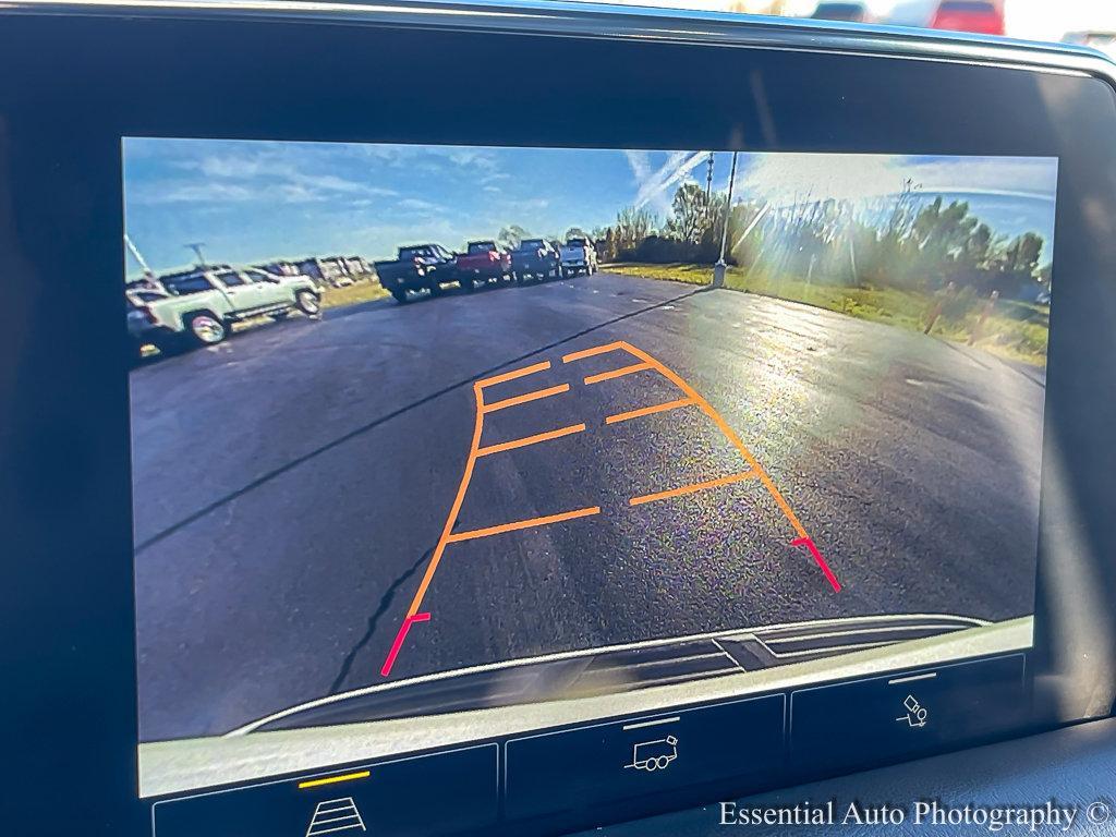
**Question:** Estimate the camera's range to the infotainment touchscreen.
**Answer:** 24.0 centimetres

